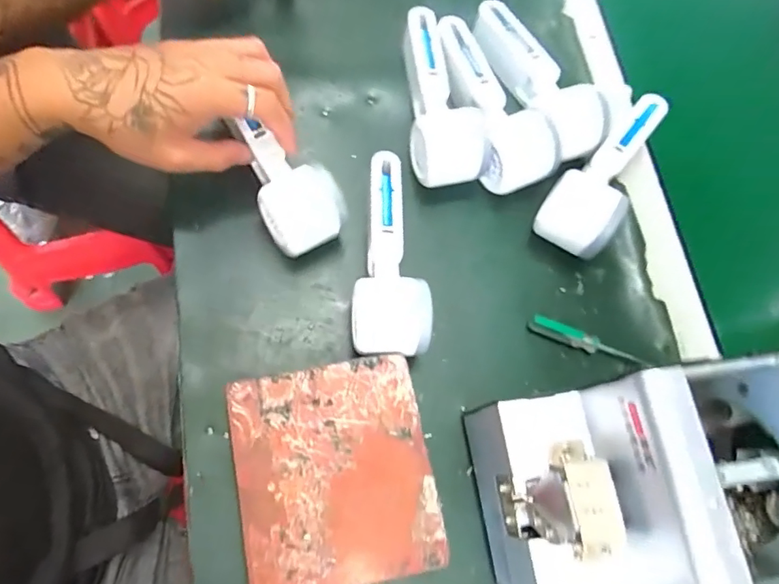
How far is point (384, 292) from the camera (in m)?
0.386
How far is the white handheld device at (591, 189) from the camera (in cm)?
44.6
